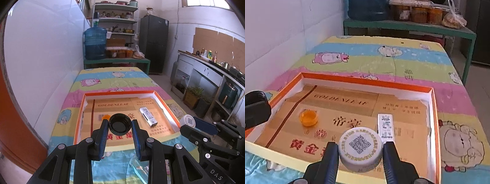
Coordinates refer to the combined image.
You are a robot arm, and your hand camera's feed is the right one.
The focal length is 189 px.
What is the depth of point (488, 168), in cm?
23.6
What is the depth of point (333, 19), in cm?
89.8
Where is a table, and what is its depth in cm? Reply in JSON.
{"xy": [462, 179], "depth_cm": 22.8}
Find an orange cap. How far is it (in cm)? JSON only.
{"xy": [308, 117], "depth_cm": 32.0}
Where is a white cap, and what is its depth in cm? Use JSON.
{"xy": [360, 149], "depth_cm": 11.9}
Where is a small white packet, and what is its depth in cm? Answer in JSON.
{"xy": [385, 127], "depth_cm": 30.0}
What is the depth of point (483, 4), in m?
1.50
